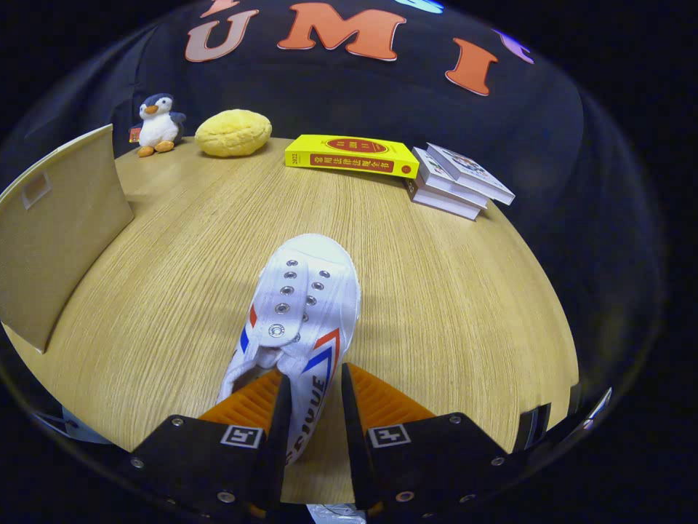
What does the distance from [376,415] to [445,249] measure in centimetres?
30.1

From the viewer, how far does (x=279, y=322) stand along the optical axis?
0.433 feet

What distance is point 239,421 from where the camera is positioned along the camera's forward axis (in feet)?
0.237

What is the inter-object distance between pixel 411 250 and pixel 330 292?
186 mm

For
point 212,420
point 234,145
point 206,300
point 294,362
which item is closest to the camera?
point 212,420

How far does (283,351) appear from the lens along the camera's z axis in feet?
0.409

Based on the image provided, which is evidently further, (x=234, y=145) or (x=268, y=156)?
(x=268, y=156)

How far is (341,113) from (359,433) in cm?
76.8

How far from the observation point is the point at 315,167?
1.450 feet

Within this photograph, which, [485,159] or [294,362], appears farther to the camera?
[485,159]

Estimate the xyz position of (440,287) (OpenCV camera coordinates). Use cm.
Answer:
(11.3, 3.5, 27.6)

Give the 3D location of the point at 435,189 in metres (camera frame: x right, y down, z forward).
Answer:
(0.167, -0.157, 0.417)

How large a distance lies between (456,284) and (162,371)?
0.338 m

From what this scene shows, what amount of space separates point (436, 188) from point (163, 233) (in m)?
0.457

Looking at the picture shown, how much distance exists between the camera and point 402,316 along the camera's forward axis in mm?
230

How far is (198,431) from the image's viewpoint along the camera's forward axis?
0.172ft

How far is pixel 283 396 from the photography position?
0.099 m

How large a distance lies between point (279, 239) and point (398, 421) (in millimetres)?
248

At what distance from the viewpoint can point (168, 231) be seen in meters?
0.243

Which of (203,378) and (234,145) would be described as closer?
(203,378)

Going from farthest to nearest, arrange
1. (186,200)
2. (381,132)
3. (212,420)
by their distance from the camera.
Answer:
(381,132) > (186,200) > (212,420)

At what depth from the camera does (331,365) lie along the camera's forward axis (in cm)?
13.1

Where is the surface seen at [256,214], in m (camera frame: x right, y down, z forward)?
(-0.125, -0.076, 0.303)
